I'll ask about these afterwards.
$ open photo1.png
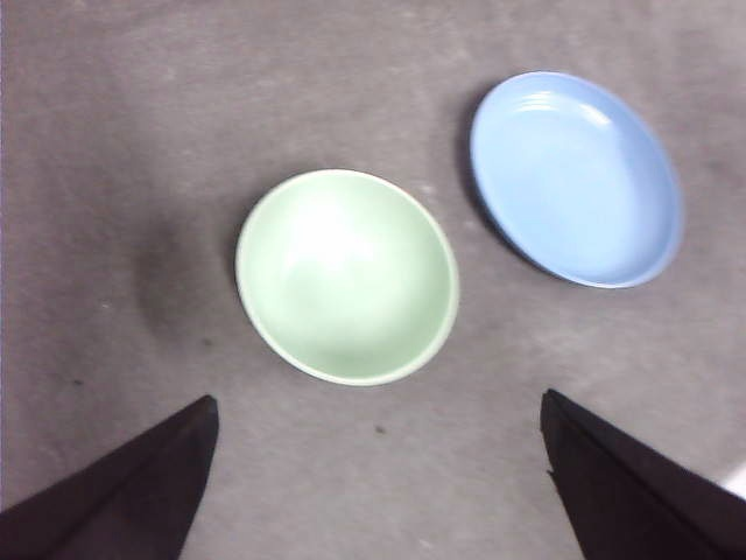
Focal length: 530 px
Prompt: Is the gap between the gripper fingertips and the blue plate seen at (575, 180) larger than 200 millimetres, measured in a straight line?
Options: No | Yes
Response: Yes

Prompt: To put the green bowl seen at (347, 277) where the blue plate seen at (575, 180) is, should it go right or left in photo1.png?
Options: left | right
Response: right

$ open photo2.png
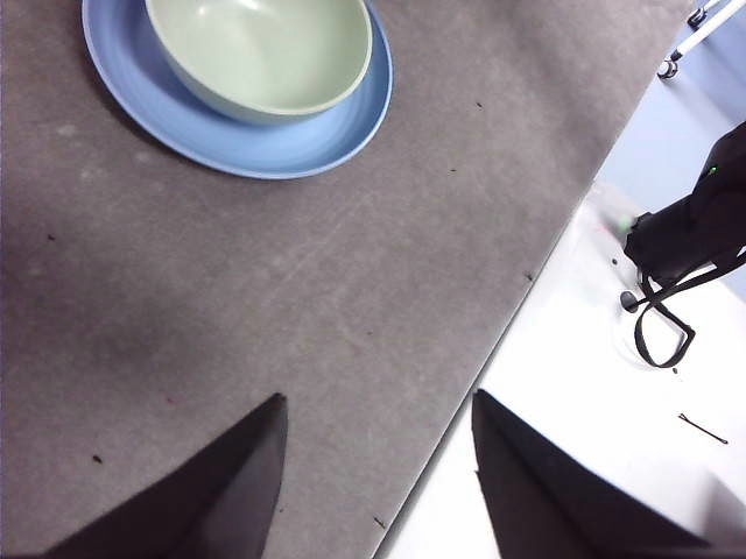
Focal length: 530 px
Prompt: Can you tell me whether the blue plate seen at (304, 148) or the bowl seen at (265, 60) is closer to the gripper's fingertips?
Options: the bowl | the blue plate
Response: the blue plate

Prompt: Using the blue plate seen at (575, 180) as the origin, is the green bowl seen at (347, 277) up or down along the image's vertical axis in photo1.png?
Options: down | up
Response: down

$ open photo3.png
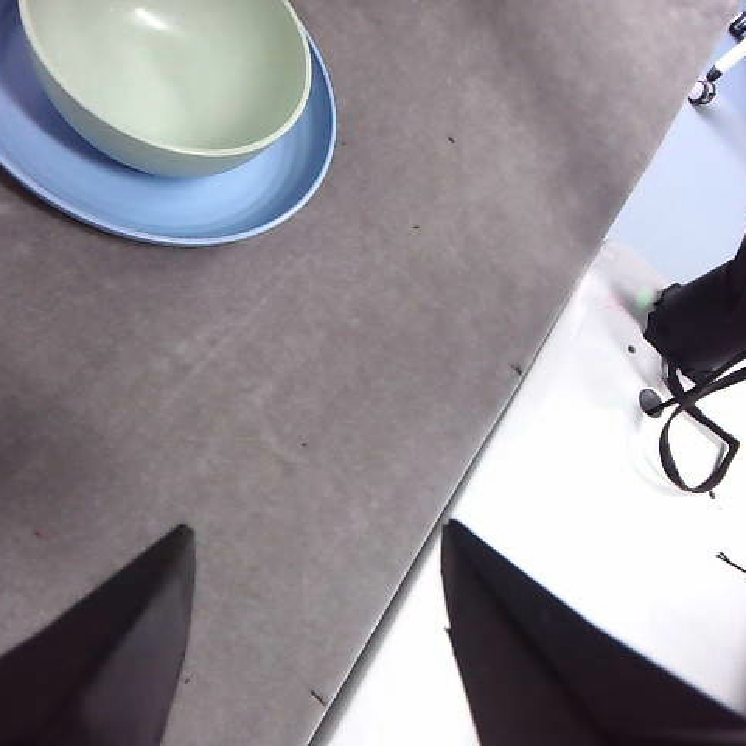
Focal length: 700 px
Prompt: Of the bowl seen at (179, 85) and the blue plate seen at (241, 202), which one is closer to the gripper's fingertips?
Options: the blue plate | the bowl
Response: the blue plate

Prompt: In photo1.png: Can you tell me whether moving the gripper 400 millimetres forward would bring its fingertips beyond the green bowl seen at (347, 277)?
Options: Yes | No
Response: Yes

